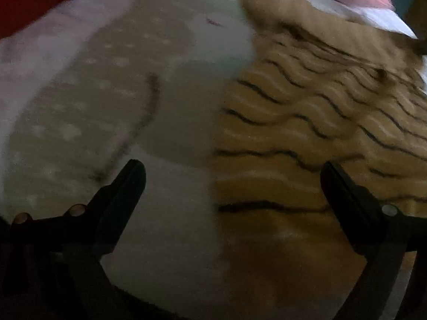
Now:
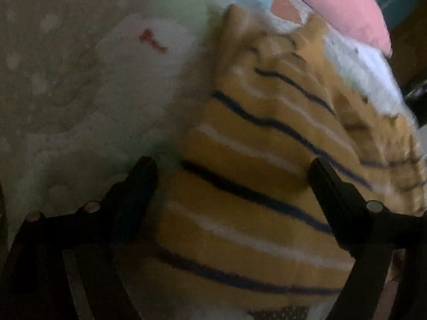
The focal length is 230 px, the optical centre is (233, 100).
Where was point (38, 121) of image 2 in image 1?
[170, 53]
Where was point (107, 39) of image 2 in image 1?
[191, 24]
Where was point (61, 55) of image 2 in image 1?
[172, 31]
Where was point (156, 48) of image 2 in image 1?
[218, 25]
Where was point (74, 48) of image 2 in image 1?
[177, 28]
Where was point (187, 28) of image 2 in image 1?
[231, 16]
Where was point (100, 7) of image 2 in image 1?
[181, 12]
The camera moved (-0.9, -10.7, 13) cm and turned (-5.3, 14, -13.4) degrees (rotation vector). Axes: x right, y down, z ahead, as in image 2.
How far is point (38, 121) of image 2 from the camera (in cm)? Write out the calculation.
Match in image 1: (170, 53)
Lens distortion: too large to triangulate
Depth by eye ~ 8.7 cm
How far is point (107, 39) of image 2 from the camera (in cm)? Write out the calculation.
Match in image 1: (191, 24)
Lens distortion: too large to triangulate
Depth by eye ~ 14.0 cm
